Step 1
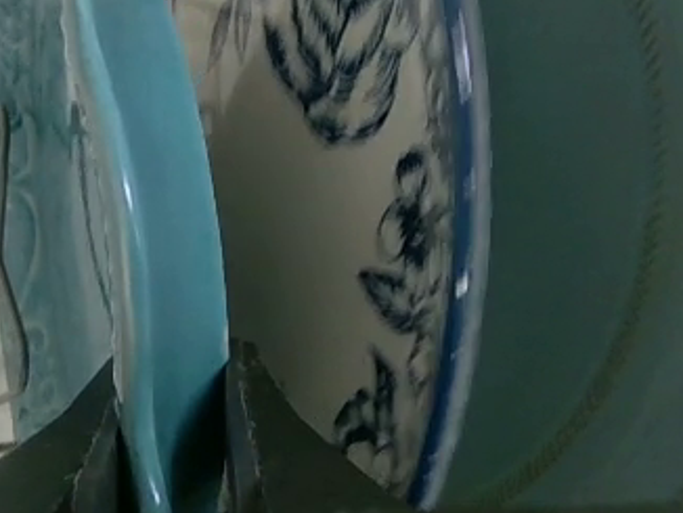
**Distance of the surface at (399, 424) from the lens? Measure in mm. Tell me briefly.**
It's about 120 millimeters away.

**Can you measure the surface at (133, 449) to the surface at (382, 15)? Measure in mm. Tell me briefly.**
Straight line: 70 millimeters.

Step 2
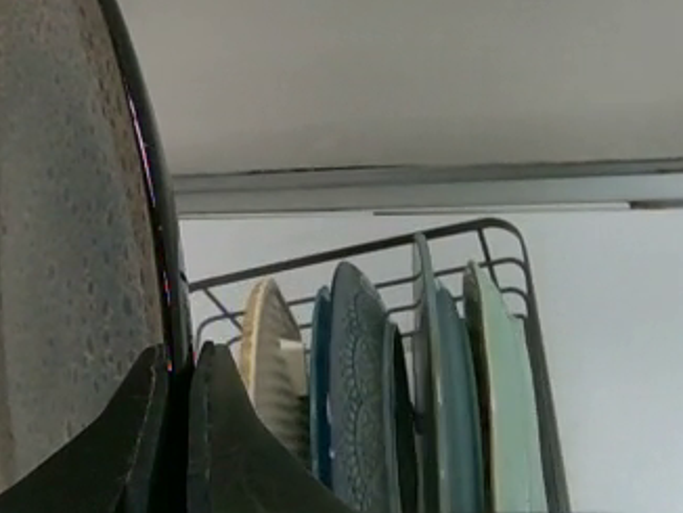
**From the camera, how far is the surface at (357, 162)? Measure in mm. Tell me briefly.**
Its depth is about 721 millimeters.

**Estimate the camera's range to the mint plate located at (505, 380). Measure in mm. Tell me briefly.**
370 millimeters, roughly.

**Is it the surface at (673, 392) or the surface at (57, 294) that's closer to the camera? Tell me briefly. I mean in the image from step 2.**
The surface at (57, 294), it seems.

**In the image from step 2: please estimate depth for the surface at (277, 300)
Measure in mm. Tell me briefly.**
442 millimeters.

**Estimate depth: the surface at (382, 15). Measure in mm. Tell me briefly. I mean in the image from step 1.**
Roughly 121 millimeters from the viewpoint.

